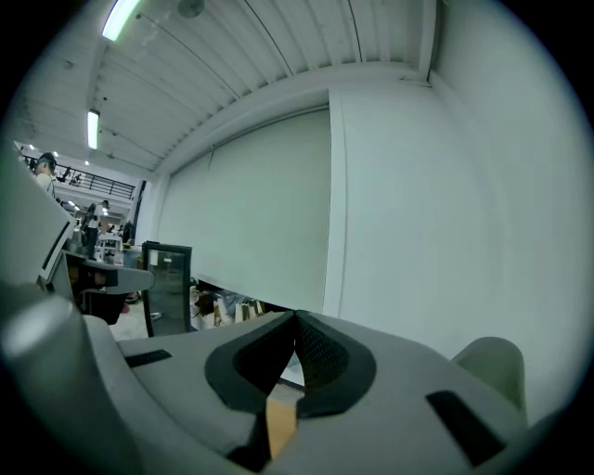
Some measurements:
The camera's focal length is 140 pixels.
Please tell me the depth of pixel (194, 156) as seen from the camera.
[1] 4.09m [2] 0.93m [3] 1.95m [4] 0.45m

[3]

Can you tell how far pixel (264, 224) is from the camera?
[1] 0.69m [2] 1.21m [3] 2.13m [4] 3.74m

[2]

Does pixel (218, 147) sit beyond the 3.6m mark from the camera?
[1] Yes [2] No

[2]

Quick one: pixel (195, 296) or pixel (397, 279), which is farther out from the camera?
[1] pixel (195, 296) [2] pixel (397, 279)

[1]

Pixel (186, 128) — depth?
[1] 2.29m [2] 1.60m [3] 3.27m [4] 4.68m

[2]

